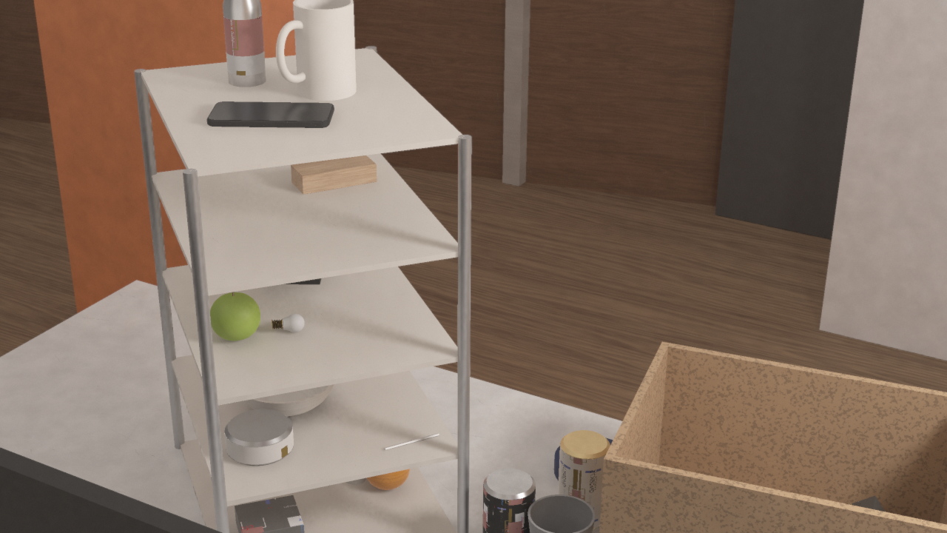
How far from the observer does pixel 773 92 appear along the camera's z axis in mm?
4410

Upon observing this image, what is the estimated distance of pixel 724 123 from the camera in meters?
4.537

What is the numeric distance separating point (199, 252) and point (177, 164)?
1387mm

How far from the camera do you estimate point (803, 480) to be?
1.809 meters

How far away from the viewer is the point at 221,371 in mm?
1591

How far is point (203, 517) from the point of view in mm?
1807

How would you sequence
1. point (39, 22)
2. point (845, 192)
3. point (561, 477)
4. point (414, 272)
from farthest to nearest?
point (414, 272) → point (845, 192) → point (39, 22) → point (561, 477)

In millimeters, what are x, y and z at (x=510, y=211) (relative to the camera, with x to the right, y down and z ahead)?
(132, -194, 4709)

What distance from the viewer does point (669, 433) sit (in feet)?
6.079

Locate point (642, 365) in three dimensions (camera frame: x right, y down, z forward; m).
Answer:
(0.474, 0.277, 3.745)

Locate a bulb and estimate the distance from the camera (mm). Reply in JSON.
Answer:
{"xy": [289, 323], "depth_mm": 1667}

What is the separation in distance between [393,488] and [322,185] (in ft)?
1.431

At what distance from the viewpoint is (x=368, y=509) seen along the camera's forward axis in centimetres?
181.9

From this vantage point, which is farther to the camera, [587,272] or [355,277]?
[587,272]

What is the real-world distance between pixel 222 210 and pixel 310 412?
0.301m

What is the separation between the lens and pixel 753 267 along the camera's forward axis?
4314 mm

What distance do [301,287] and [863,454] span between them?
0.778 meters

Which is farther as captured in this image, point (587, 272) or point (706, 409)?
point (587, 272)
